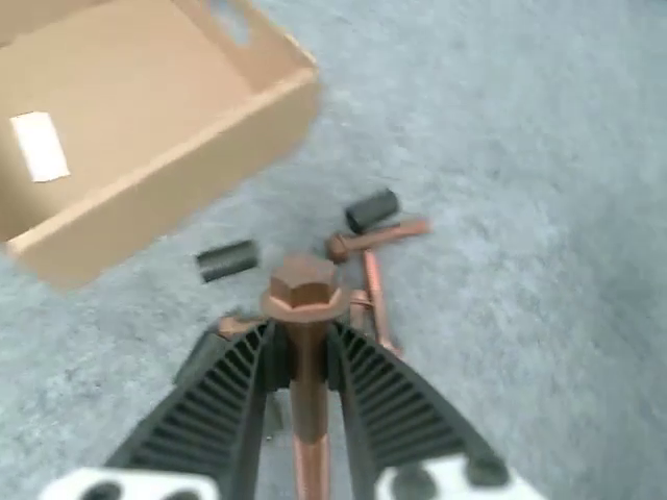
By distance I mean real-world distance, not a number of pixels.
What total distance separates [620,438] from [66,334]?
1.110ft

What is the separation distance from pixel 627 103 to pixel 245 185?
33.8 cm

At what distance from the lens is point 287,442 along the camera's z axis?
262 mm

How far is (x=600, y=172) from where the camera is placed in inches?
14.74

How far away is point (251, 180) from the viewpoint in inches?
12.63

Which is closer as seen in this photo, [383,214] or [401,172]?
[383,214]

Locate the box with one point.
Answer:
(178, 177)

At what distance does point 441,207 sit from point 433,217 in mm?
11

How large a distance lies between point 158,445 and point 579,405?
0.29m

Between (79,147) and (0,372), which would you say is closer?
(0,372)

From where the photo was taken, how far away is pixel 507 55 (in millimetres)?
405

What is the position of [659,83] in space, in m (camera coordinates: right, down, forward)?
(0.296, -0.151, 0.425)

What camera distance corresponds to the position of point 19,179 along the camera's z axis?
0.960 feet

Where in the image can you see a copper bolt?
[303,293]

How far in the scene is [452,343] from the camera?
30.1 cm

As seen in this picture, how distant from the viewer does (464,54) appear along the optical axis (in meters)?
0.40

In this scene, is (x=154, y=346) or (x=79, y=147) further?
(x=79, y=147)

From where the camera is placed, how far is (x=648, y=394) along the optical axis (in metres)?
0.31

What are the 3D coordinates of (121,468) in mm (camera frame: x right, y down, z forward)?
(-34, 35, 75)
